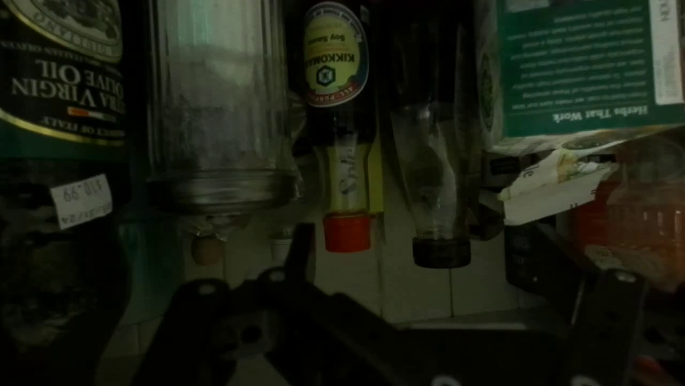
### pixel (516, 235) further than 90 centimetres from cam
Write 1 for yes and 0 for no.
0

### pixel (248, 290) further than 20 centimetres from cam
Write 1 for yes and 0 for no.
0

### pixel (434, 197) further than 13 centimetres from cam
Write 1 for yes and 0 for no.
1

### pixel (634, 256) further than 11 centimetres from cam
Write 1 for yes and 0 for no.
1

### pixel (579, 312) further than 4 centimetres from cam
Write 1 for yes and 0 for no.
1

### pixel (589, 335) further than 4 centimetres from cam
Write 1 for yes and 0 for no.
1

